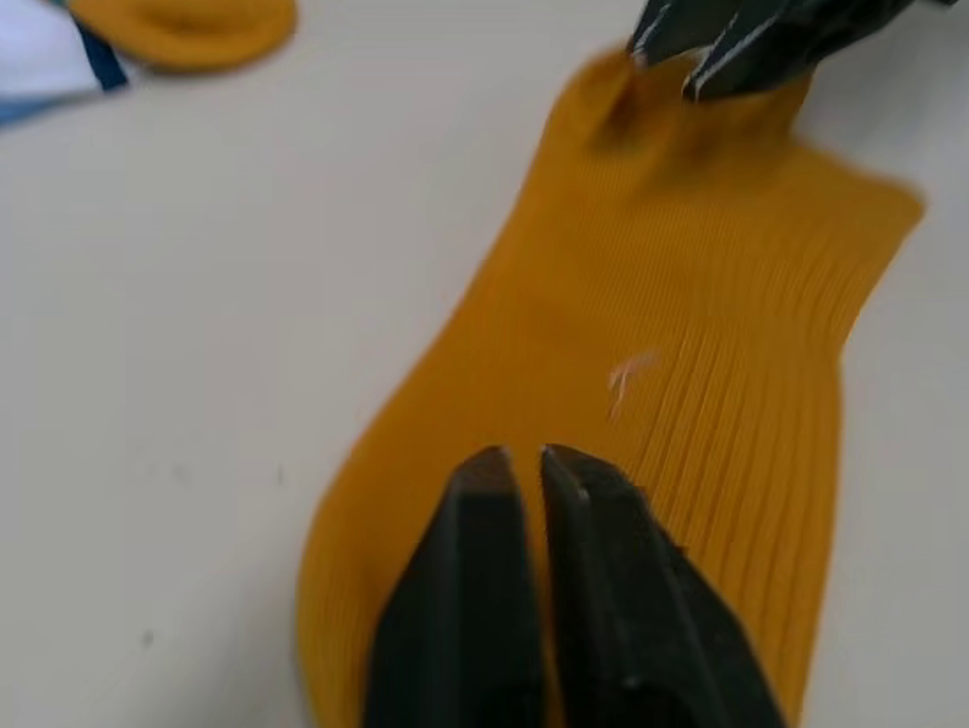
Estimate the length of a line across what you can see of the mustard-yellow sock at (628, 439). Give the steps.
Physical size: about 7.9 cm
Edges: (404, 385), (834, 490)
Size in the image = sqrt((834 - 404)^2 + (490 - 385)^2) = 443 px
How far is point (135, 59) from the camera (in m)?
0.20
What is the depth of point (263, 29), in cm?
21.9
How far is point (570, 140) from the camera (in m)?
0.17
